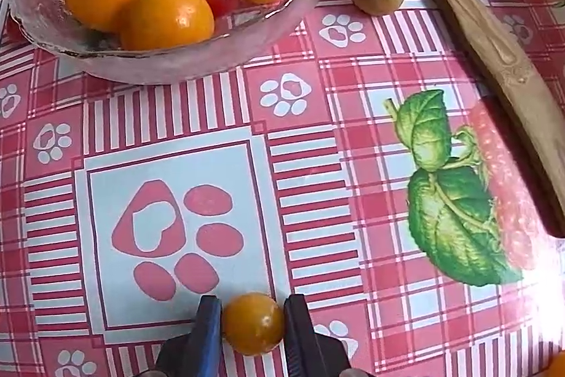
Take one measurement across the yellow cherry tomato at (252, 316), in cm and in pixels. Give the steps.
True span: about 2.0 cm
Edge pixels: (251, 292), (254, 354)
Apparent span = sqrt((254 - 251)^2 + (354 - 292)^2) = 62 px
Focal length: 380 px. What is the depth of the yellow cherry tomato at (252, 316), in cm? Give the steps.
Depth = focal length * true span / apparent span = 380 * 2.0 / 62 = 12.3 cm
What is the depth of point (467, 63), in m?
0.137
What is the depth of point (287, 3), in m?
0.094
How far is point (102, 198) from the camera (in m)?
0.137
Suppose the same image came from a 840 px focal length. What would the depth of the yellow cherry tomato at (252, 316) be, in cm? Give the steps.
Depth = focal length * true span / apparent span = 840 * 2.0 / 62 = 27.1 cm
